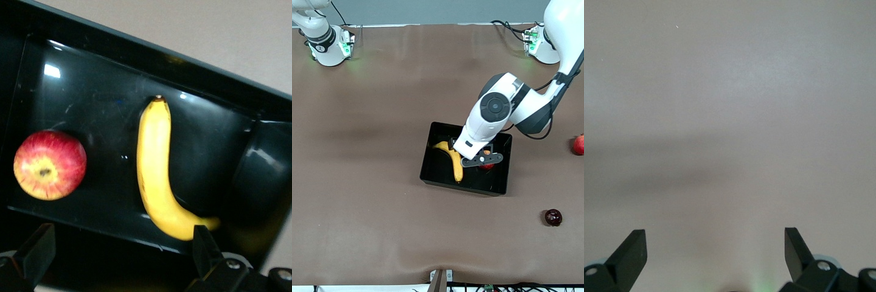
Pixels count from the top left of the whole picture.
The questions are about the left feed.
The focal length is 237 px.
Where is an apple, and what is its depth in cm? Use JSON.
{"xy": [50, 165], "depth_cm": 23.3}
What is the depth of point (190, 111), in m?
0.295
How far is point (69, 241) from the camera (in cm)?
29.4
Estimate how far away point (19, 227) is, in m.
0.287
